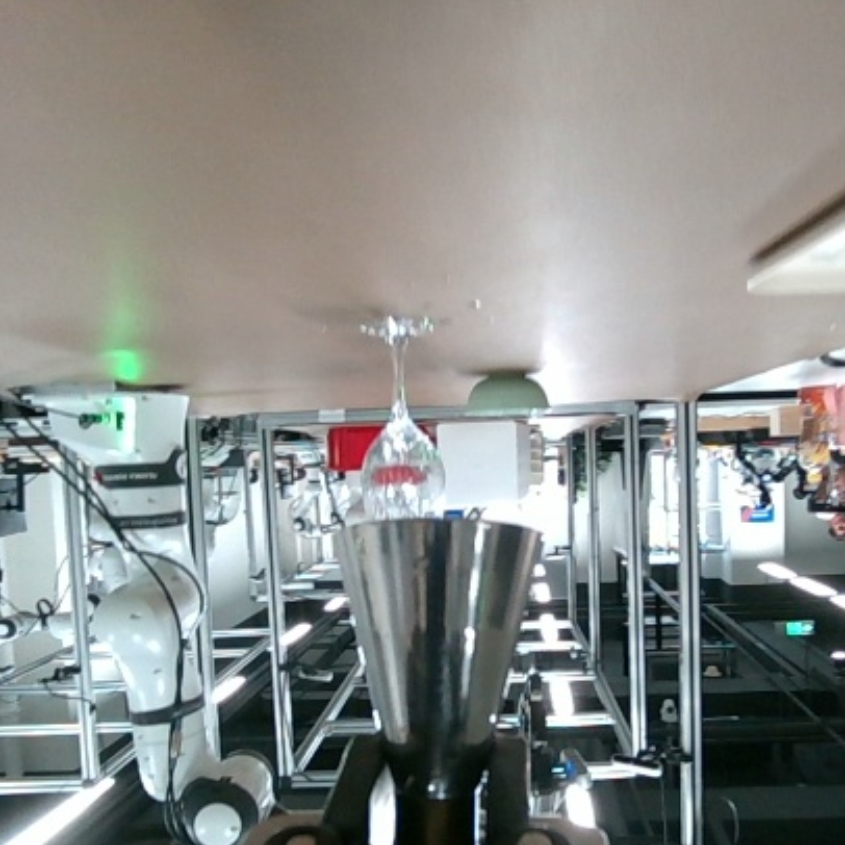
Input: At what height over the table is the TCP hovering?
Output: 19.3 cm
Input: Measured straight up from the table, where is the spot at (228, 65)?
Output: 0.0 cm
